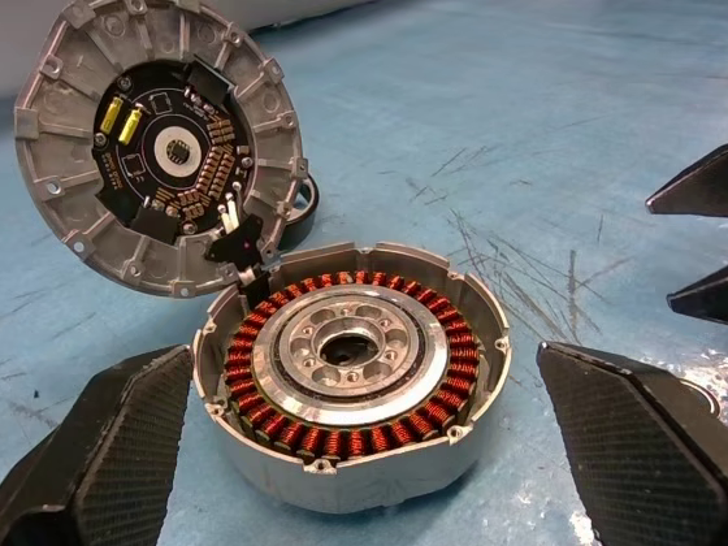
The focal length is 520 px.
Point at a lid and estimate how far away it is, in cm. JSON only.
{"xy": [159, 142], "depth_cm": 16.3}
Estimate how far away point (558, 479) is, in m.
0.150
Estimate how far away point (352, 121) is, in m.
0.365
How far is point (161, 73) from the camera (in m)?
0.160
